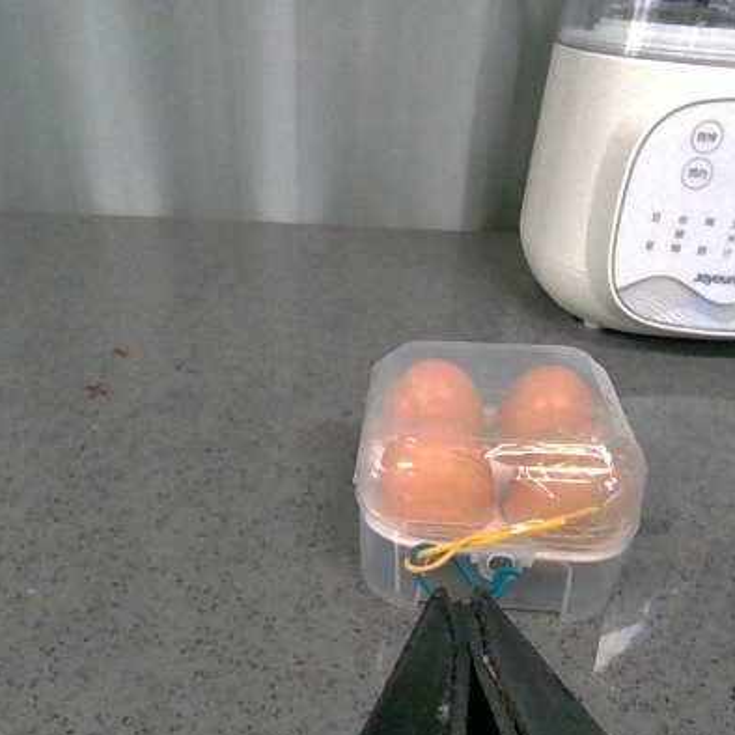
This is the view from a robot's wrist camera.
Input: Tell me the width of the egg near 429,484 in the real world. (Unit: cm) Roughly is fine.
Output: From the image, the width of the egg near 429,484 is estimated at 3 cm.
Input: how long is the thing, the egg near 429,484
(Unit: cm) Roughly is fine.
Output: From one end to the other, the egg near 429,484 is roughly 4 cm.
